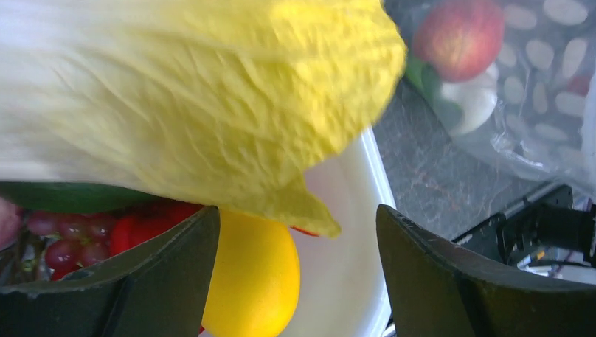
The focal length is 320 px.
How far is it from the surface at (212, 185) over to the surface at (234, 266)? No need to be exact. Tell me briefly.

Best guess: 7 cm.

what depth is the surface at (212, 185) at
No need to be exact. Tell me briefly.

13 cm or so.

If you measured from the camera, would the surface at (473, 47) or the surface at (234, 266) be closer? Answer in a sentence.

Pretty sure it's the surface at (234, 266).

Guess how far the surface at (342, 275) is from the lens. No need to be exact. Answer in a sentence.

The depth is 19 cm.

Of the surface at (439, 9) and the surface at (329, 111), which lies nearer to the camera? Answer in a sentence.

Pretty sure it's the surface at (329, 111).

